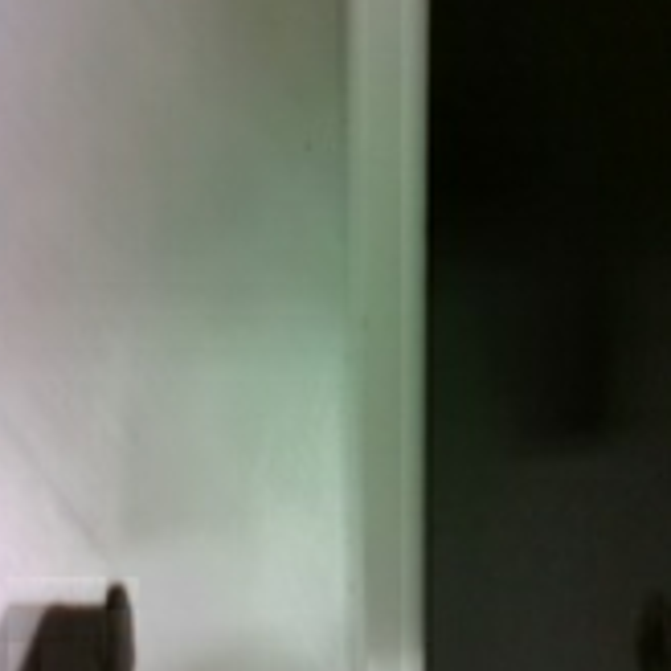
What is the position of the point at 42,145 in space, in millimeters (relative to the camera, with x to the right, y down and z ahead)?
(-42, -16, 94)

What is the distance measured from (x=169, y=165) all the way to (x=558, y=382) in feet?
0.205

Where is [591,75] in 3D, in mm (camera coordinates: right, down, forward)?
(37, -21, 94)

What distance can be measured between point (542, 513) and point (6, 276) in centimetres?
8.6

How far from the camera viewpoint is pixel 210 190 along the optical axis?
9.6 centimetres

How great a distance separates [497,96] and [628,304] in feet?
0.092

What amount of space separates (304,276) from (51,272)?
38mm

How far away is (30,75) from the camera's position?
0.303 feet

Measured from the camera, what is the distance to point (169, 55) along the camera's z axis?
9.2 cm

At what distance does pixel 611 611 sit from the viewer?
10.9 cm

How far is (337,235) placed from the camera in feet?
0.311

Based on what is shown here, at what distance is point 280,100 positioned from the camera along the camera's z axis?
0.094 meters

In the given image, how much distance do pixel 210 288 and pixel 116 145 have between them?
1.8 centimetres

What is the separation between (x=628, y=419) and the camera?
0.103m

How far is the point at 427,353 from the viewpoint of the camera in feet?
0.324

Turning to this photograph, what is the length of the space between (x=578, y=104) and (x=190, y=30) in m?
0.057

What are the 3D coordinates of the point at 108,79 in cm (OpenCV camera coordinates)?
(-3.3, -2.1, 9.3)

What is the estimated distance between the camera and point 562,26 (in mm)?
93
